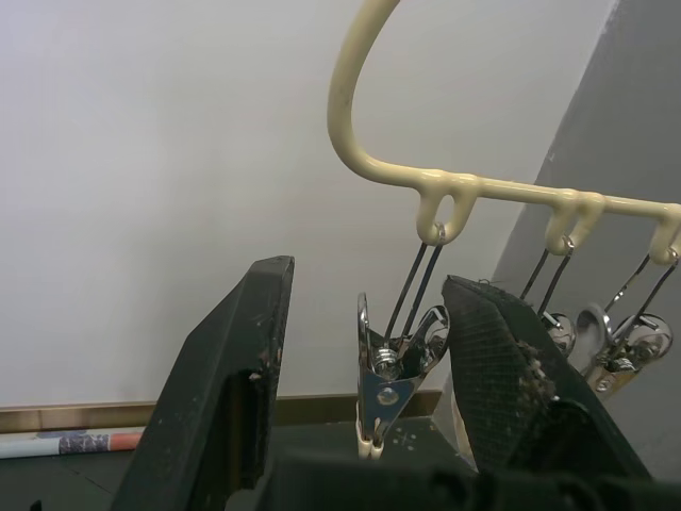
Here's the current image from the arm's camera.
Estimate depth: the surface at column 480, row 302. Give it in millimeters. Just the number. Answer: 85
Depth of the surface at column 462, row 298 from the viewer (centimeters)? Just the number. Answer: 9.4
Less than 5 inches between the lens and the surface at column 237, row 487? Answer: Yes
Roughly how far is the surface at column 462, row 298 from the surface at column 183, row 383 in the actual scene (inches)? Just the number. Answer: 2.4
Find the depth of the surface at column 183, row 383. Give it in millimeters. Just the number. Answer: 62
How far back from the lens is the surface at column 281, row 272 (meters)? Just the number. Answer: 0.087
